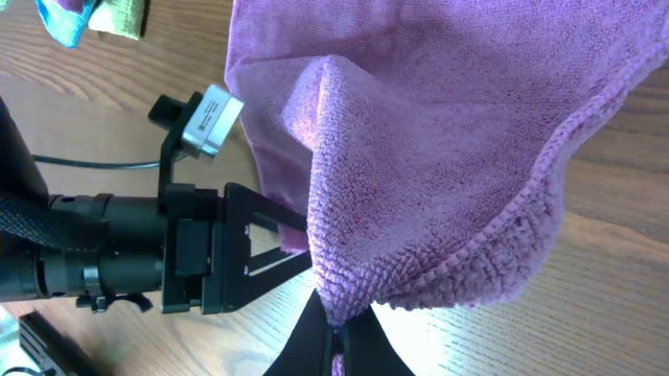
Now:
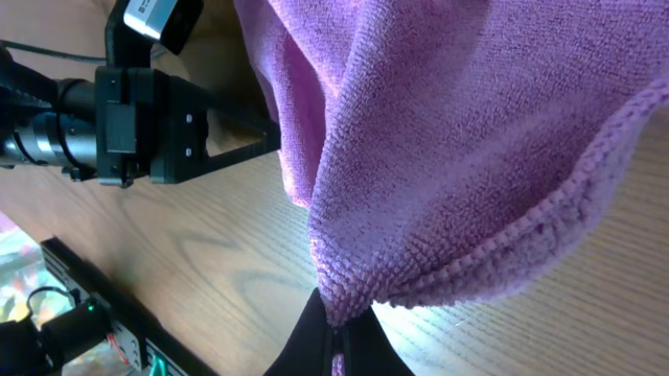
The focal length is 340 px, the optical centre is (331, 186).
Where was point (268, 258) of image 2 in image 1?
[259, 339]
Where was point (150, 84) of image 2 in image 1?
moved
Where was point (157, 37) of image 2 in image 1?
moved
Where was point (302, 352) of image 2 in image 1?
on the gripper
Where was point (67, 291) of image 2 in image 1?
[40, 372]
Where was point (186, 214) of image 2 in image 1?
hidden
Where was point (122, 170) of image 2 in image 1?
moved
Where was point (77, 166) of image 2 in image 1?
moved
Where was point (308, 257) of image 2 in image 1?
hidden
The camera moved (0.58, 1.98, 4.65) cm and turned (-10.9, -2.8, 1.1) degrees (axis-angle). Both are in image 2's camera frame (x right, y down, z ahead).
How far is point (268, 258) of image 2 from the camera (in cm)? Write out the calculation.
In image 1: (259, 339)
Lens distortion: small
Corrected for the turn = (259, 339) rotated by (10.9, 2.8, -1.1) degrees = (282, 267)
Shift in x = 282 - 268 = 14 px
Pixels from centre = 282 - 331 = -49 px
Depth = (focal length * move right - pixels from centre * move ahead) / shift = (340 * 0.58 - (-49) * 4.65) / 14 = (197.2 - (-227.85)) / 14 = 425.05 / 14 = 30.4 cm
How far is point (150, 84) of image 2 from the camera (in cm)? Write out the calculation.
In image 1: it moved, so can't triangulate
Estimated depth ≈ 18.6 cm
